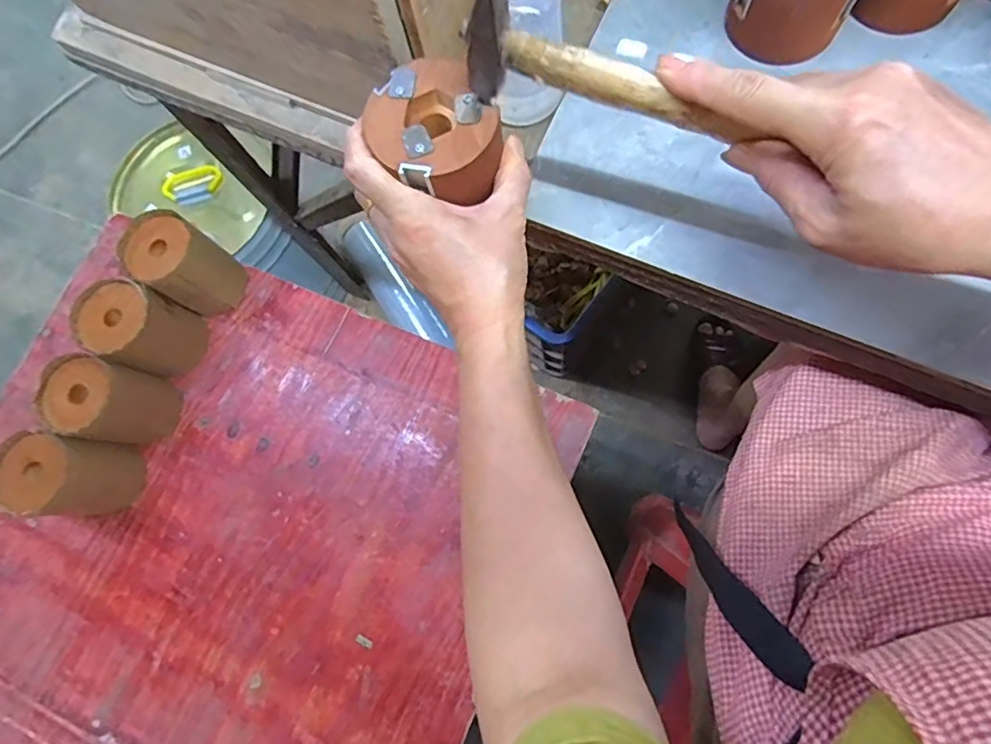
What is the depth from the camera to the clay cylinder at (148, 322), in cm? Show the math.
Edge pixels: (77, 299), (200, 361)
Physical size across the line of sight ≈ 15.7 cm
Apparent size = √((200 − 77)² + (361 − 299)²) = 138 px
Focal length ≈ 560 px
Distance from the camera = focal length × physical size ÷ apparent size = 560 × 15.7 ÷ 138 = 63.7 cm
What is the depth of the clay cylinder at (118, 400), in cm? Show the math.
Edge pixels: (39, 386), (178, 421)
Physical size across the line of sight ≈ 15.8 cm
Apparent size = √((178 − 39)² + (421 − 386)²) = 143 px
Distance from the camera = focal length × physical size ÷ apparent size = 560 × 15.8 ÷ 143 = 61.9 cm
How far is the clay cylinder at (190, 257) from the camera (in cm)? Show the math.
Edge pixels: (126, 230), (244, 295)
Physical size across the line of sight ≈ 15.5 cm
Apparent size = √((244 − 126)² + (295 − 230)²) = 135 px
Distance from the camera = focal length × physical size ÷ apparent size = 560 × 15.5 ÷ 135 = 64.3 cm
